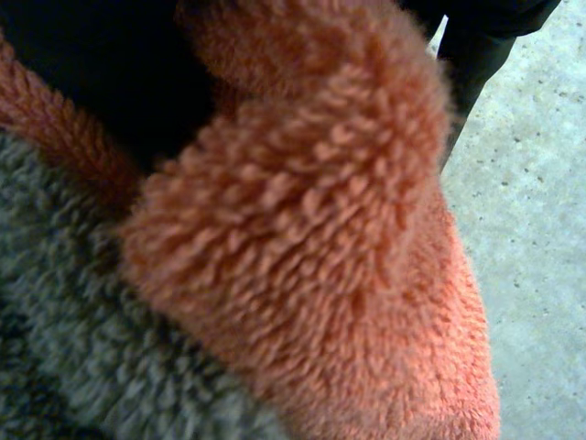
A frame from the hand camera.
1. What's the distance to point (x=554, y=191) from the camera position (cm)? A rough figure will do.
From the viewpoint of this photo, point (x=554, y=191) is 52 cm away.
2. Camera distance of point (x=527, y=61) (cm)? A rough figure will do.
The distance from the camera to point (x=527, y=61) is 56 cm.
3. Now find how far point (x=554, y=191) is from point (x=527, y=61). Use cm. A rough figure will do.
The distance of point (x=527, y=61) from point (x=554, y=191) is about 21 cm.
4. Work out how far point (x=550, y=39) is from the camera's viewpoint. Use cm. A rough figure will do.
The distance from the camera to point (x=550, y=39) is 57 cm.
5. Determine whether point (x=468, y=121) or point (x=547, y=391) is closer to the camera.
Looking at point (x=468, y=121) and point (x=547, y=391), what sits nearer the lens is point (x=547, y=391).
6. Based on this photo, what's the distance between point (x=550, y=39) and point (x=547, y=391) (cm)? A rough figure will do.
The Euclidean distance from point (x=550, y=39) to point (x=547, y=391) measures 53 cm.
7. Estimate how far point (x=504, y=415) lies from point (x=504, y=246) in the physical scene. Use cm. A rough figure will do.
The segment joining point (x=504, y=246) and point (x=504, y=415) has a length of 22 cm.
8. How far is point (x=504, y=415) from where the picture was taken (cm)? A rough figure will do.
The camera is separated from point (x=504, y=415) by 46 cm.
